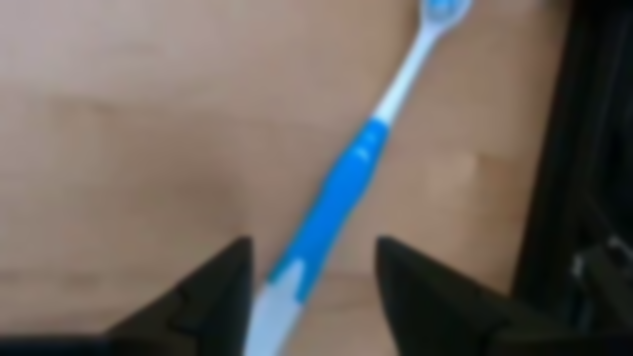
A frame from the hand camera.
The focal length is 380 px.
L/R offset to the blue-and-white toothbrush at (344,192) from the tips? Maybe 0.3in to the right.
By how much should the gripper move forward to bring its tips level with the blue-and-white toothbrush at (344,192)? Roughly 0.6in.
